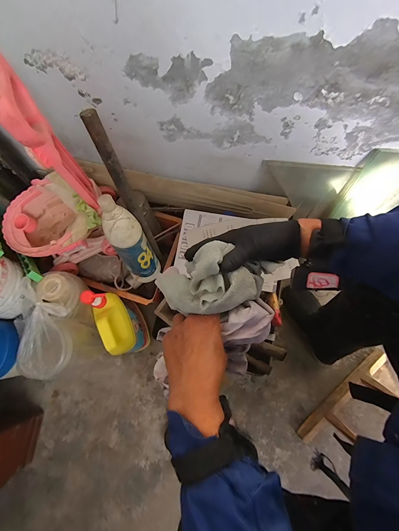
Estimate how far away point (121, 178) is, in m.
0.504
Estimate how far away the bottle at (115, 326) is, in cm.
62.0
